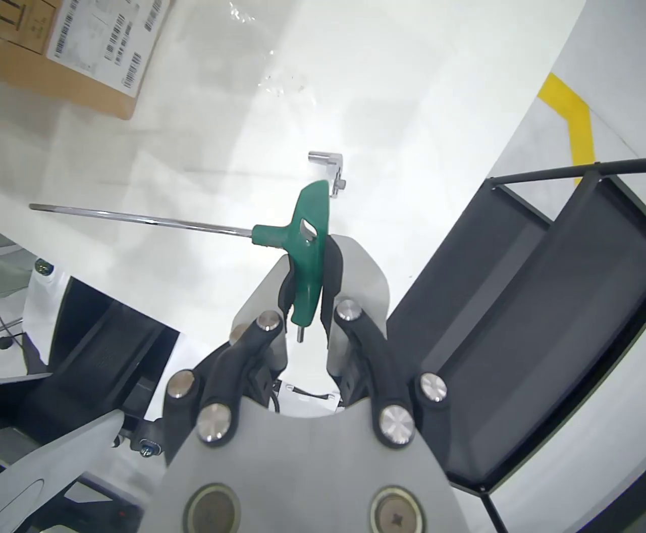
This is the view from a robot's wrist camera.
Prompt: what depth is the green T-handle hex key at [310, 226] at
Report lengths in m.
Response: 0.120 m

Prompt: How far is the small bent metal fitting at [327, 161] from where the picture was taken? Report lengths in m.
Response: 0.234 m

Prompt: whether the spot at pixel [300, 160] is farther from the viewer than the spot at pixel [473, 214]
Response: nope

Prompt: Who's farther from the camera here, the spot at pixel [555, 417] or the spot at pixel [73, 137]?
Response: the spot at pixel [555, 417]

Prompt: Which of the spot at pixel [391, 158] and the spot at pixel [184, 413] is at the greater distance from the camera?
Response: the spot at pixel [391, 158]

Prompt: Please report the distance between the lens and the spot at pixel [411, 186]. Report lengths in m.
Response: 0.251 m

